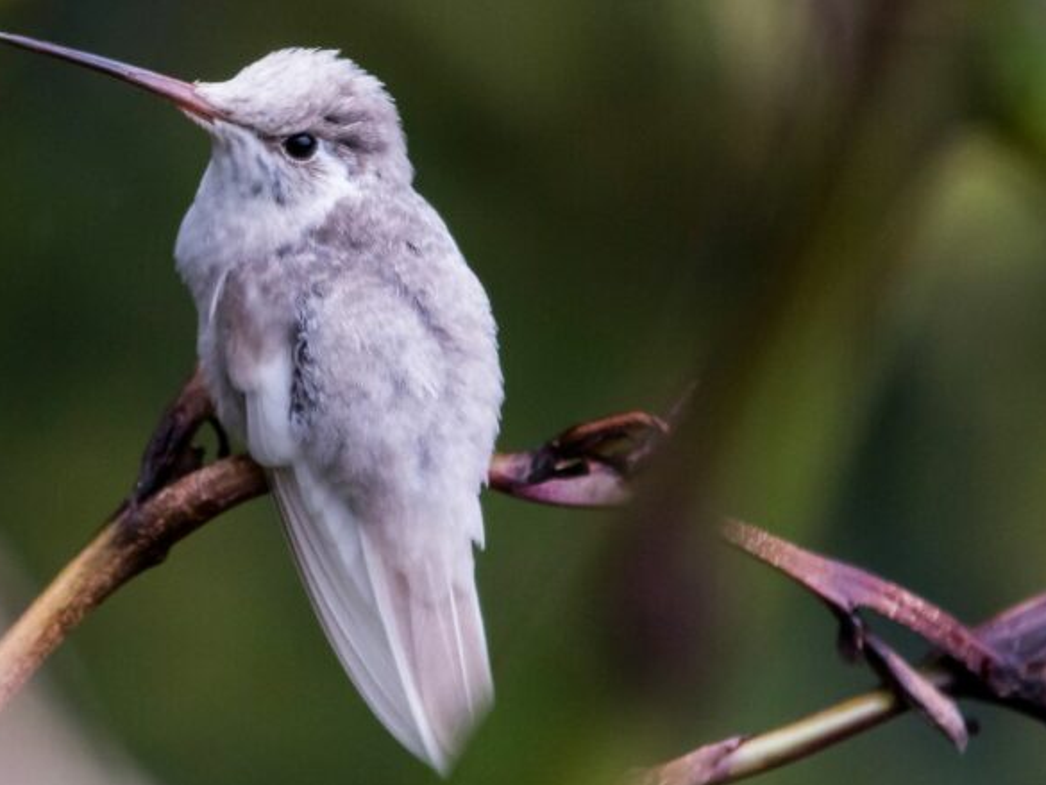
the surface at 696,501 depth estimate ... 0.219 meters
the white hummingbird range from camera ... 0.303 meters
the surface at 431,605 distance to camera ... 0.279 meters
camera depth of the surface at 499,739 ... 0.236 meters
